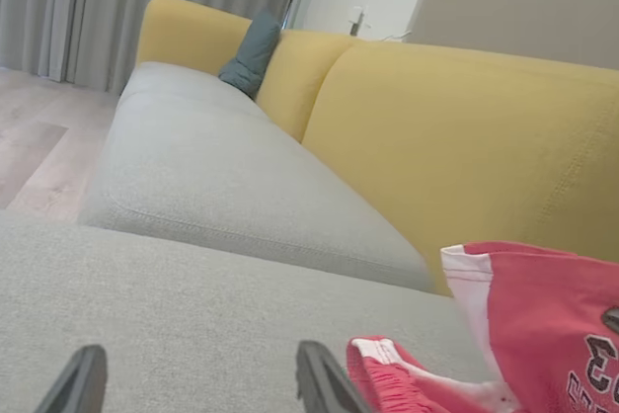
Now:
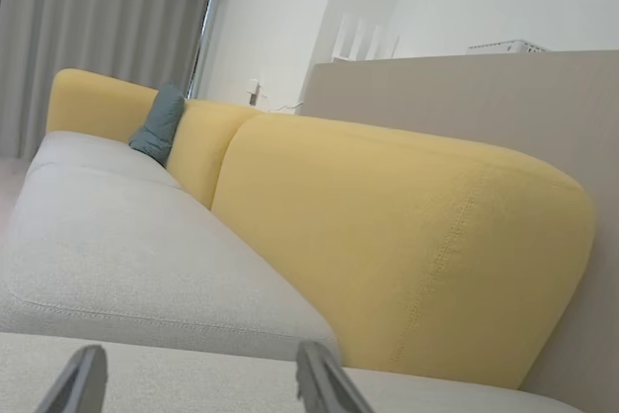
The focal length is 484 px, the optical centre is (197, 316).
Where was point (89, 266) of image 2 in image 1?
[186, 181]
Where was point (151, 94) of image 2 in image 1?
[245, 24]
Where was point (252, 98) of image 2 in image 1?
[354, 27]
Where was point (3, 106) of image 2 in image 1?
[94, 36]
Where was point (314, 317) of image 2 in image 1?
[406, 248]
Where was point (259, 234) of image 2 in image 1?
[352, 169]
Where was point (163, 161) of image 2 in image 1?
[253, 94]
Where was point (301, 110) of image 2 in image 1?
[409, 38]
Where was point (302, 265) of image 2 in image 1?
[397, 200]
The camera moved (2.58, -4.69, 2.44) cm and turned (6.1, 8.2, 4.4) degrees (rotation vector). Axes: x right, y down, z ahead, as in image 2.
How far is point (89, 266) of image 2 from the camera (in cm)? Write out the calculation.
In image 1: (186, 181)
Lens distortion: small
Without the rotation = (186, 181) rotated by (-6.1, -8.2, -4.4) degrees = (109, 237)
Shift in y = 237 - 266 = -29 px
Pixels from centre = 237 - 316 = -79 px
Depth = (focal length × move down - pixels from centre × move ahead) / shift = (484 × (-4.69) - (-79) × 2.44) / (-29) = (-2269.96 - (-192.76)) / (-29) = -2077.2 / (-29) = 71.6 cm
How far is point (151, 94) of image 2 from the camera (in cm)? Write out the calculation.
In image 1: (245, 24)
Lens distortion: small
Without the rotation = (245, 24) rotated by (-6.1, -8.2, -4.4) degrees = (155, 90)
Shift in x = 155 - 151 = 4 px, too small to triangulate
Depth by eye ≈ 269.6 cm
